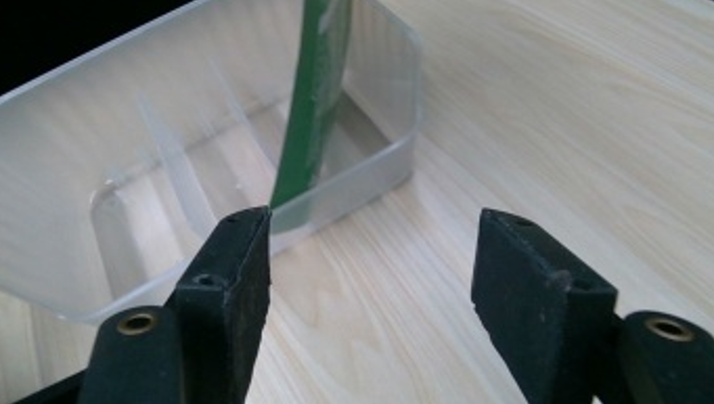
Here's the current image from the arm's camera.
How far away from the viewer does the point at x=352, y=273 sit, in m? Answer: Approximately 0.268 metres.
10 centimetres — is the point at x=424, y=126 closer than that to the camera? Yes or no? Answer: no
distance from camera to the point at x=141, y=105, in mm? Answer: Close to 299 millimetres.
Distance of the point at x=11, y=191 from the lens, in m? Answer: Around 0.247 metres.
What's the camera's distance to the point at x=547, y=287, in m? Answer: I'd say 0.077 metres.
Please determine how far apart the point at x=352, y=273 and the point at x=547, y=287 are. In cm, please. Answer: The distance is about 19.6 centimetres.
